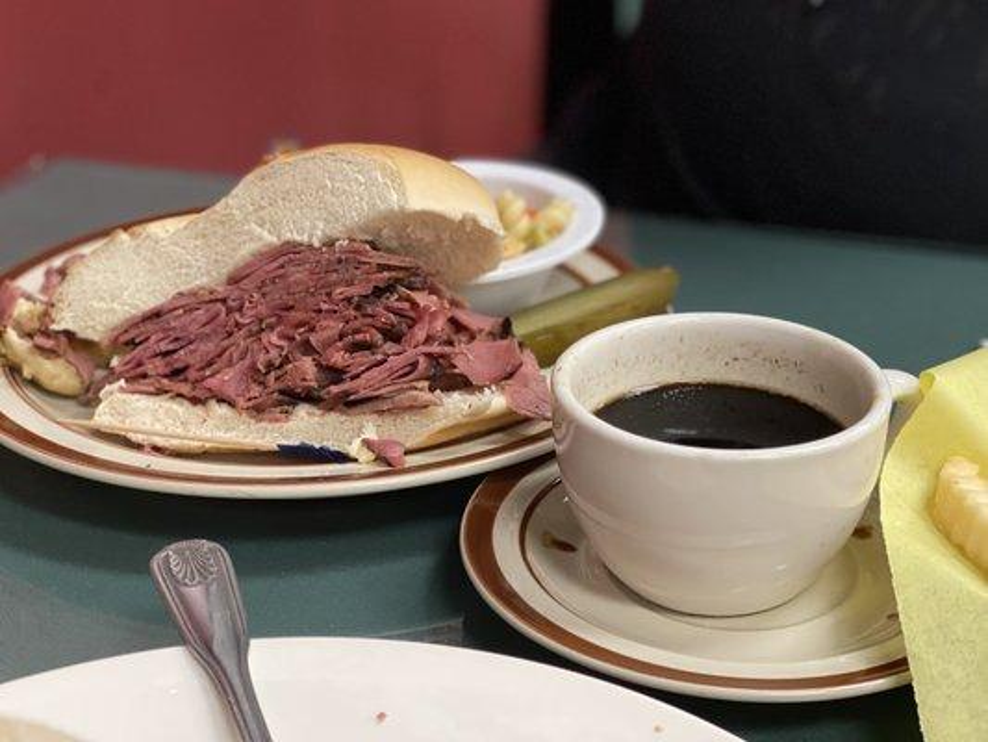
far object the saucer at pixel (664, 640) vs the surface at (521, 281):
the surface at (521, 281)
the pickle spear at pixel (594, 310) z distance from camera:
73.5 cm
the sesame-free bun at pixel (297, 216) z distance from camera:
69.6 cm
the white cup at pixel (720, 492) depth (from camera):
54.9 cm
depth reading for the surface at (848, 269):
87.4 cm
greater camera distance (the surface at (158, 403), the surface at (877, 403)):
the surface at (158, 403)
